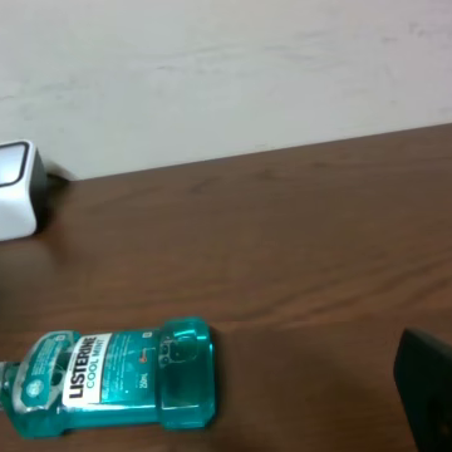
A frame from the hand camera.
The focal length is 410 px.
If the teal plastic mouthwash bottle seen at (124,377) is ranked as less distant from the camera than the white cube-shaped scanner, is that ranking correct or wrong? -> correct
Which way, right or left, would I slide the gripper in a photo edit to move it away from the white cube-shaped scanner? -> right
Would the white cube-shaped scanner get closer to the centre if the camera's view shifted right? -> no
Would `dist(the white cube-shaped scanner) > dist(the teal plastic mouthwash bottle seen at (124,377))` evaluate to true, with dist measured from the camera? -> yes
Working up from the photo's lower edge, would the white cube-shaped scanner be met later than the teal plastic mouthwash bottle seen at (124,377)? -> yes
